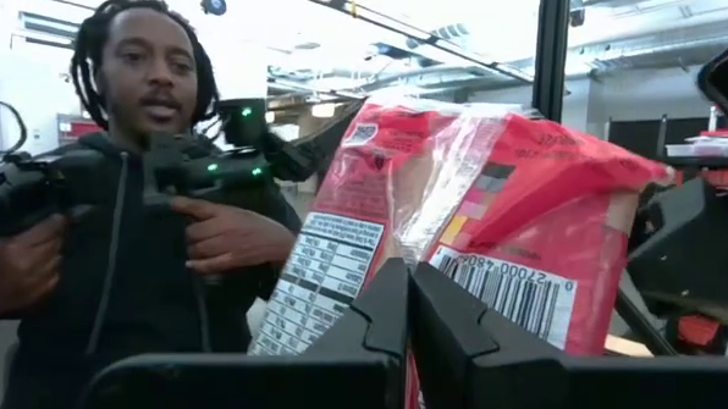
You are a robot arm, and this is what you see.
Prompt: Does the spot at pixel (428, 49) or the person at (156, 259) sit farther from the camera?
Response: spot at pixel (428, 49)

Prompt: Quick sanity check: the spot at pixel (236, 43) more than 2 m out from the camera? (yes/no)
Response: yes

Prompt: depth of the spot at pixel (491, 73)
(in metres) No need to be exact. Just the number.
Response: 4.6

